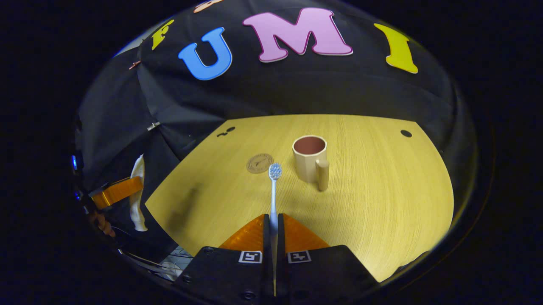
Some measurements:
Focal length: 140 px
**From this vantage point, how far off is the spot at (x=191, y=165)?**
The depth of the spot at (x=191, y=165) is 53.6 centimeters.

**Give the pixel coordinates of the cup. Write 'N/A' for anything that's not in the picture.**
(x=309, y=159)

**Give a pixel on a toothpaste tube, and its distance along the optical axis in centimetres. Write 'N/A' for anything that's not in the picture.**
N/A

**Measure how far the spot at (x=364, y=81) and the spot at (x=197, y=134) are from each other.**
Measured point to point, the spot at (x=364, y=81) and the spot at (x=197, y=134) are 103.8 centimeters apart.

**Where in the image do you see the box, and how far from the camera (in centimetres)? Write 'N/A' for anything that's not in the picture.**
N/A

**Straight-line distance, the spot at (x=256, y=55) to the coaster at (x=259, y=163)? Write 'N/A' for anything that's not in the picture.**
The distance from the spot at (x=256, y=55) to the coaster at (x=259, y=163) is 47.2 centimeters.

